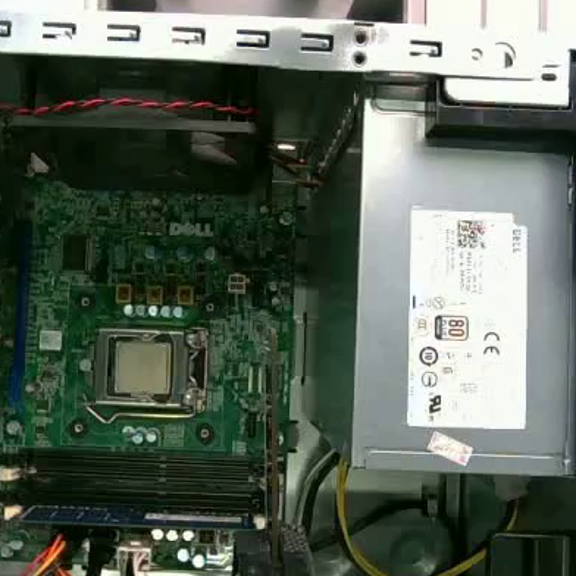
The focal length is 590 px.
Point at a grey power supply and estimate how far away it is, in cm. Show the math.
Location: (472, 321)
Endpoints: (442, 469), (449, 147)
Apparent span = √((449 − 442)² + (469 − 147)²) = 322 px
Actual span ≈ 11.6 cm
Distance = focal length × actual span / apparent span = 590 × 11.6 / 322 = 21.3 cm
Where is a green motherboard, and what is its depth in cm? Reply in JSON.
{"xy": [134, 275], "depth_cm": 35.0}
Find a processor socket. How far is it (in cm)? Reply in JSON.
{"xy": [146, 365], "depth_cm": 34.2}
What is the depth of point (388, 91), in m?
0.21
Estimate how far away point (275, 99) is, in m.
0.23
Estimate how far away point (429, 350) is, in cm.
20.8
